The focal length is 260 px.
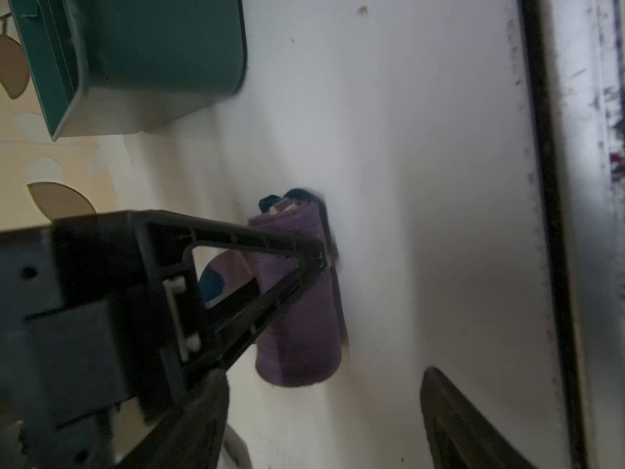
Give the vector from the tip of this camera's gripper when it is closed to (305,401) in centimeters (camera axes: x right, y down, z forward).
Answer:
(-0.9, 7.6, 11.8)

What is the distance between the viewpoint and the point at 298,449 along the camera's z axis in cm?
23.9

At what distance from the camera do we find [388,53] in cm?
10.6

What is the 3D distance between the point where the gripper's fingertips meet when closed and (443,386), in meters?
0.040

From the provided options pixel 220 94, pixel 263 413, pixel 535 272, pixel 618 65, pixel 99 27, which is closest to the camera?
pixel 618 65

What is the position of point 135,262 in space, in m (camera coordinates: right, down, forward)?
(-0.058, 0.009, 0.089)

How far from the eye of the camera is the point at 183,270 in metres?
0.094

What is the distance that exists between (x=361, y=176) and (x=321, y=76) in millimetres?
52

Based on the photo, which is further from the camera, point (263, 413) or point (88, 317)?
point (263, 413)

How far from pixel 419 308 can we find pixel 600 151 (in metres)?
0.081

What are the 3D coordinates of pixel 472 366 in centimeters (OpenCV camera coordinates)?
(7.0, 5.3, 10.9)

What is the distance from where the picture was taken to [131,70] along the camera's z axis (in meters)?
0.128

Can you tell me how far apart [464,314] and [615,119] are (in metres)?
0.076

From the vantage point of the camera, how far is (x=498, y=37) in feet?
0.266

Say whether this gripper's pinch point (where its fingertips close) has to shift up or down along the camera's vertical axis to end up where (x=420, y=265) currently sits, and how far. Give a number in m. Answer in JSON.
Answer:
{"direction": "up", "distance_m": 0.037}

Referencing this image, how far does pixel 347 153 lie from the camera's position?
130mm

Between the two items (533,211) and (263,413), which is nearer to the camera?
(533,211)

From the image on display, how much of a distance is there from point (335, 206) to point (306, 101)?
0.183 ft

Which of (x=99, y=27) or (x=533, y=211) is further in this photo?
(x=99, y=27)

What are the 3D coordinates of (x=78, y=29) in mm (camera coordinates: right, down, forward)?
(-92, -75, 107)

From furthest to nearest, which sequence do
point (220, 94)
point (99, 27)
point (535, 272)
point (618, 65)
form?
point (220, 94), point (99, 27), point (535, 272), point (618, 65)

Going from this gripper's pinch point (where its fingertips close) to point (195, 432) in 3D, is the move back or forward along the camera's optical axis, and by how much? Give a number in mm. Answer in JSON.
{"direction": "back", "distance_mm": 20}

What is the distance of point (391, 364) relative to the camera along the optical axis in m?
0.141

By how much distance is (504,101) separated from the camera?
0.084 meters

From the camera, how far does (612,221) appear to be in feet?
0.234

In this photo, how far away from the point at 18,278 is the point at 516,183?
15.1 centimetres

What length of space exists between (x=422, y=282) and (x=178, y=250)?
0.333ft
